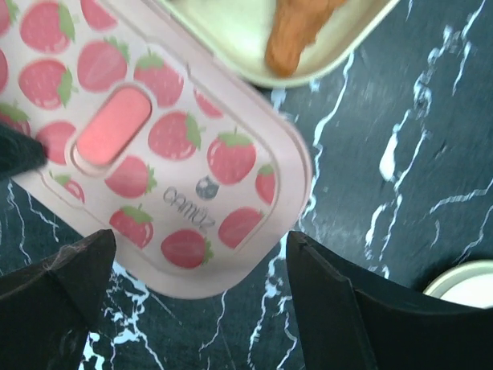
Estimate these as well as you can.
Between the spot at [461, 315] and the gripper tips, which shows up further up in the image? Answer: the gripper tips
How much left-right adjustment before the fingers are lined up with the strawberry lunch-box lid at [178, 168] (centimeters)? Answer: left 0.9 centimeters
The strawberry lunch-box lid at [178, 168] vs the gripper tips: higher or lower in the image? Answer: higher
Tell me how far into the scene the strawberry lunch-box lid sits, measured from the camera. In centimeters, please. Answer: approx. 16.1 centimeters
